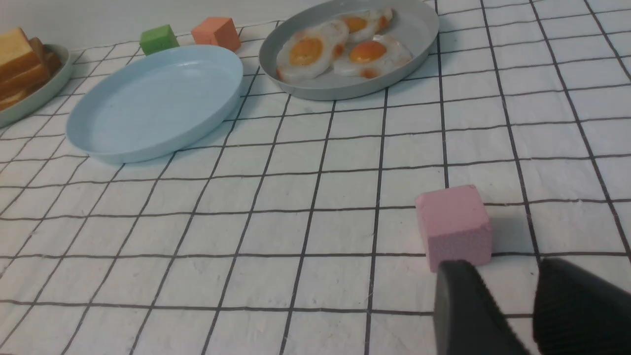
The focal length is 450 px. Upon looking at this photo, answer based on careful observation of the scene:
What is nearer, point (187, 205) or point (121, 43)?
point (187, 205)

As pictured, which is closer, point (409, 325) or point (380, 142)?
point (409, 325)

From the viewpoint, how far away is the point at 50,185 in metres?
0.421

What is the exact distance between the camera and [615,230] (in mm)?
259

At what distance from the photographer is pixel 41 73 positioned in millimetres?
540

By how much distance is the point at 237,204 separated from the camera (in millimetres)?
347

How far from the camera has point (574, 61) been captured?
14.92 inches

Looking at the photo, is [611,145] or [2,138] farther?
[2,138]

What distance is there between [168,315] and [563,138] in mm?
296

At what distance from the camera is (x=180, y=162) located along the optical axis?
401 mm

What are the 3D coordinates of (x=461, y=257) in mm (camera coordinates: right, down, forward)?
(78, 41, 256)

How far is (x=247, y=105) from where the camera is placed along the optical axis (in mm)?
445

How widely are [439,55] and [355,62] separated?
82mm

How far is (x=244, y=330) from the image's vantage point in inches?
10.61

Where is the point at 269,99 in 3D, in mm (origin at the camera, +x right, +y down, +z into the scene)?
(-55, -86, 444)

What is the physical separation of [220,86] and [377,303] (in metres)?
0.311

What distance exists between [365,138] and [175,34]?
373 mm

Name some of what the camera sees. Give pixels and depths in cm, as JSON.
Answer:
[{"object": "pink cube", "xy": [453, 226], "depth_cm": 24.4}]
